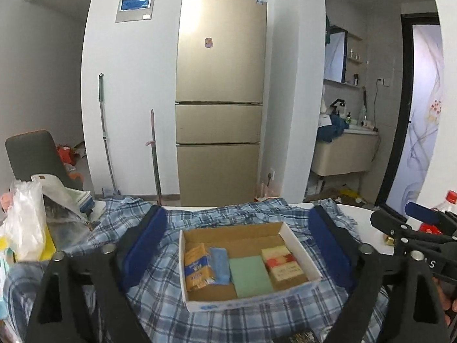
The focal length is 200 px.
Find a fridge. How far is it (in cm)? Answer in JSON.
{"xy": [222, 37], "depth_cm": 100.3}
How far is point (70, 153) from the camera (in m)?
2.140
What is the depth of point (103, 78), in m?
1.310
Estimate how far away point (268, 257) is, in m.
0.354
